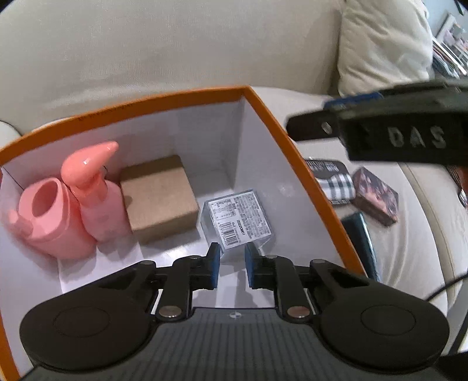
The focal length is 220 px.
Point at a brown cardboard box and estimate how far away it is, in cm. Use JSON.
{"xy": [161, 205], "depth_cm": 15.1}
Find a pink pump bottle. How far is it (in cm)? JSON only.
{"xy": [104, 217], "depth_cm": 13.6}
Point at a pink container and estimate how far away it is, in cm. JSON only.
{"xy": [56, 234], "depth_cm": 10.9}
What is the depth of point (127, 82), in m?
0.279
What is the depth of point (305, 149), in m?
0.295
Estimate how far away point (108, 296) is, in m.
0.061
